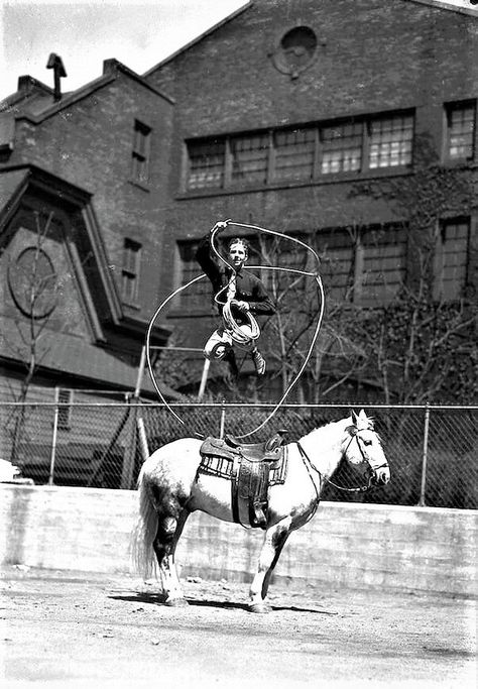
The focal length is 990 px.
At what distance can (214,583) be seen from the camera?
16.1 m

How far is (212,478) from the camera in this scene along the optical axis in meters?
12.3

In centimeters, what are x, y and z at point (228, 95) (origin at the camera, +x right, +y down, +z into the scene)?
(-33, -771, 3078)

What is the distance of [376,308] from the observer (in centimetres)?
2612

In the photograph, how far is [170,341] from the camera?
98.0 ft

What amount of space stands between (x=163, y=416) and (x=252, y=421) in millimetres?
1809

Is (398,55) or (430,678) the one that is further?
(398,55)

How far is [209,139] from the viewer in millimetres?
31219

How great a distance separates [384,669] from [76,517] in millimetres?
9891

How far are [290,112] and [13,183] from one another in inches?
365

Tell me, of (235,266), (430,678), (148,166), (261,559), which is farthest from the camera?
(148,166)

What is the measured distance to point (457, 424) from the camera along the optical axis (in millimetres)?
16297

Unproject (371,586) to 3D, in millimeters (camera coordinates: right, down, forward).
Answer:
(2059, 3757, 15430)

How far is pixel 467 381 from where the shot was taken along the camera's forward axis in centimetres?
2450

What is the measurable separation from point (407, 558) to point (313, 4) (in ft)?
64.2

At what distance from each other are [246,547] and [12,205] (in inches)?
472

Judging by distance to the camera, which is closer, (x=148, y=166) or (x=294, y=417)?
(x=294, y=417)

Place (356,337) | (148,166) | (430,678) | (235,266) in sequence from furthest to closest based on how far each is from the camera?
(148,166), (356,337), (235,266), (430,678)

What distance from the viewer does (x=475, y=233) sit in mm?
26453

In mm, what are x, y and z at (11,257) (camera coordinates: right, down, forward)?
(-5666, -2161, 24766)

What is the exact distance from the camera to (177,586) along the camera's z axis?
1240 cm

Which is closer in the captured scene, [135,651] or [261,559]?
[135,651]

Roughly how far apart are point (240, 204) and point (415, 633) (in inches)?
794
